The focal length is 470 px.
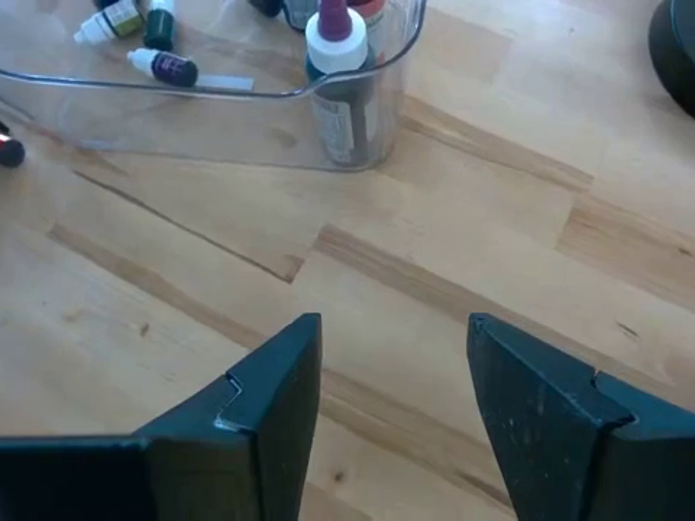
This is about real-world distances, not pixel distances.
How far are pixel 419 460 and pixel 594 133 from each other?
22.6cm

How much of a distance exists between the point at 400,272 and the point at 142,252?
158 mm

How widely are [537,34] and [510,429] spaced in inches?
12.47

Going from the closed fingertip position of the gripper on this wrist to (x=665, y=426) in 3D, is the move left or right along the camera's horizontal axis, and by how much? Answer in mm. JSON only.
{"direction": "right", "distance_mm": 26}

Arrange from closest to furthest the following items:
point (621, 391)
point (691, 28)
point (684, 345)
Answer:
point (621, 391)
point (684, 345)
point (691, 28)

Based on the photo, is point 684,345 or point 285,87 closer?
point 684,345

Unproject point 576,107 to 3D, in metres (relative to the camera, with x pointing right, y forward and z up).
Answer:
(0.149, 0.301, 0.099)

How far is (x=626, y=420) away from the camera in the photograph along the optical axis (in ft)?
0.19

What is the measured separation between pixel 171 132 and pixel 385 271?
171 mm

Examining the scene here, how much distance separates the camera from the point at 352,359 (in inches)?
10.43

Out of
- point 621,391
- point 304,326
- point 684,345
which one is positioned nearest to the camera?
point 621,391

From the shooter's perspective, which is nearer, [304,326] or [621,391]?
[621,391]

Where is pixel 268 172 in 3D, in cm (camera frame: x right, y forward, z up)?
(-5.0, 30.3, 5.6)

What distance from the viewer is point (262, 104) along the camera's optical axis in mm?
317

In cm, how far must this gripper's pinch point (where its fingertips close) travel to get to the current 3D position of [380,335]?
16.0

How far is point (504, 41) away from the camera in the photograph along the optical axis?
0.32 m

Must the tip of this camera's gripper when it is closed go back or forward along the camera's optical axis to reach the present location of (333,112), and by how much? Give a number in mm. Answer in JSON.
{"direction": "forward", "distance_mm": 132}

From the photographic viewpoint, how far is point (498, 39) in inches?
12.59

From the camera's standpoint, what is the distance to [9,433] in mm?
266

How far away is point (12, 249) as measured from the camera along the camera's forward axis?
29.9 centimetres

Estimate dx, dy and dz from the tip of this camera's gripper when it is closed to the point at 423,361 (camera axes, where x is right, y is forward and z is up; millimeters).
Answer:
(29, 153, -38)

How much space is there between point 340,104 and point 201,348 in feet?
0.51

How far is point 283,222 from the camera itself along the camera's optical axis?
292 mm

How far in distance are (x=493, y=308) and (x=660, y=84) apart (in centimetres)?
19.1

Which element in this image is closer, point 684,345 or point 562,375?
point 562,375

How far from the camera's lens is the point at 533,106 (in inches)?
11.94

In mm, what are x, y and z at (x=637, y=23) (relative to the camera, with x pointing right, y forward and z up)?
(200, 316, 163)
